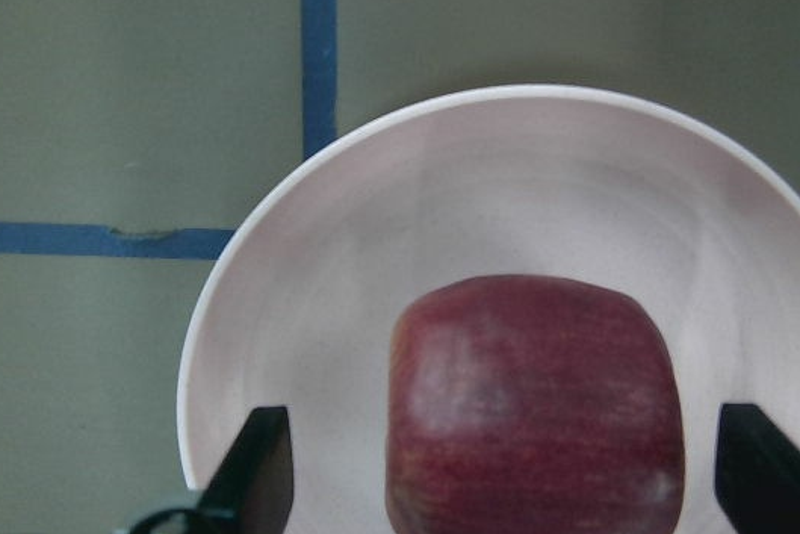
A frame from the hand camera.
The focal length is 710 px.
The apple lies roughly 0.7 inches from the fingertips.
